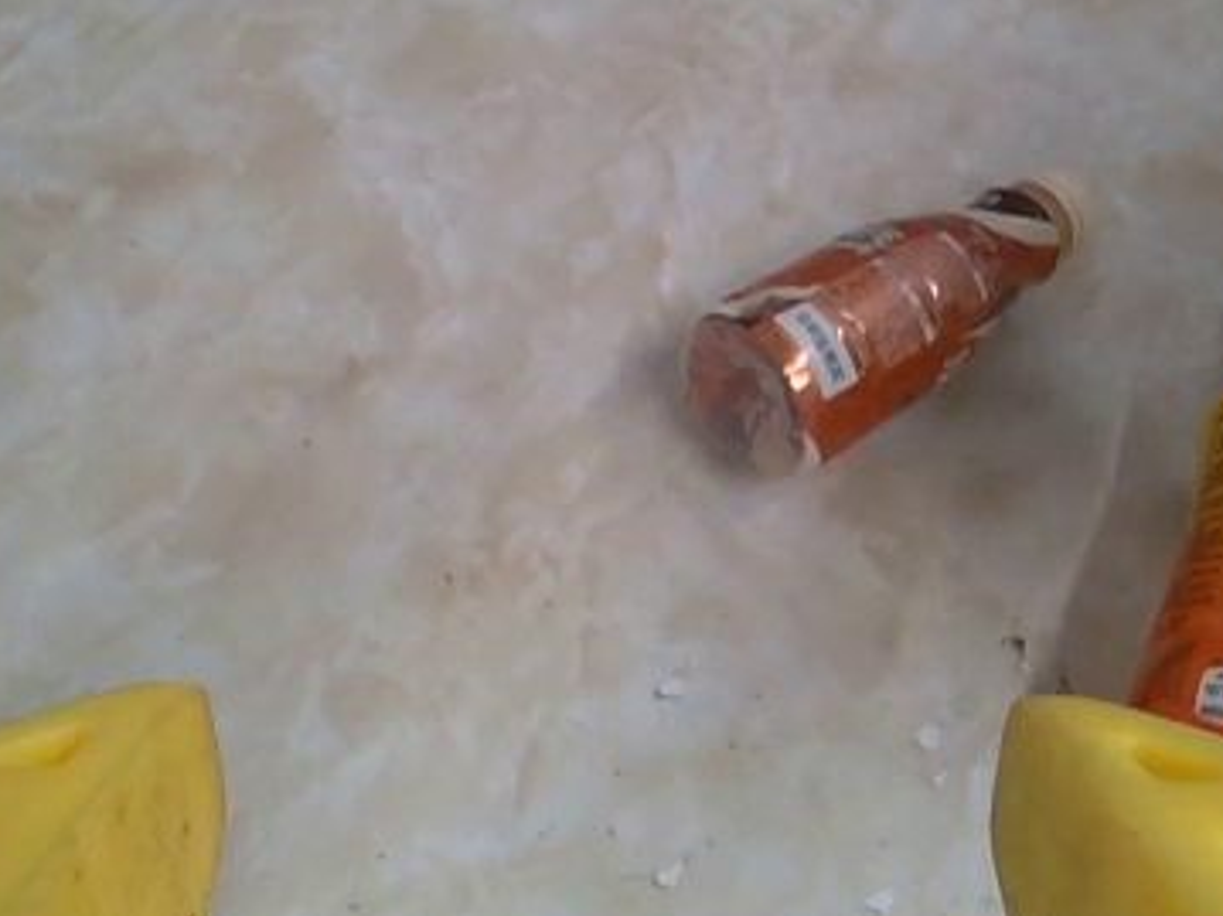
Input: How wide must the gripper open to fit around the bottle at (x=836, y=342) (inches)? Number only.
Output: 2.1
